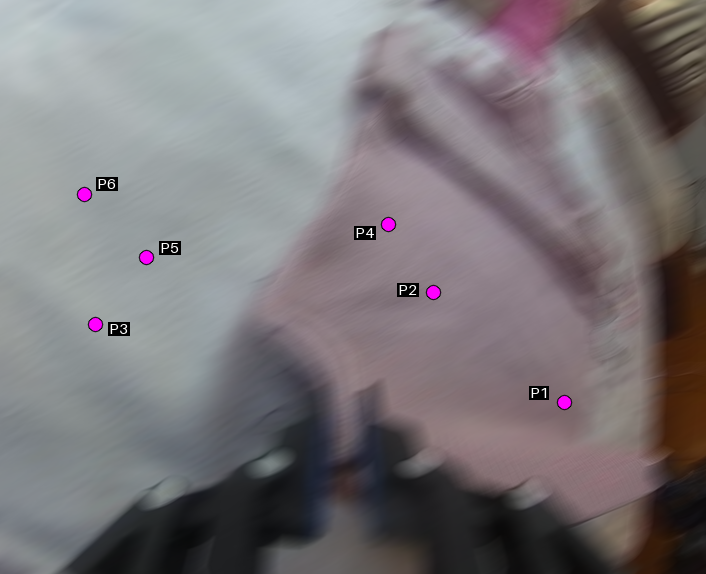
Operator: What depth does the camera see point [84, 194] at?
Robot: 150 millimetres
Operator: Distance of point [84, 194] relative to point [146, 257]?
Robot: 56 millimetres
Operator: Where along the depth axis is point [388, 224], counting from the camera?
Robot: 274 millimetres
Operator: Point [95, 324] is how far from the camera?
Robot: 144 millimetres
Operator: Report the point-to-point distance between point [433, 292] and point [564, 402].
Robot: 250 millimetres
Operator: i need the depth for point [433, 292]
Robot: 281 millimetres
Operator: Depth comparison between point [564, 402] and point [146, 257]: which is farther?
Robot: point [564, 402]
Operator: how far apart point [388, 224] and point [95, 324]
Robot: 216 millimetres
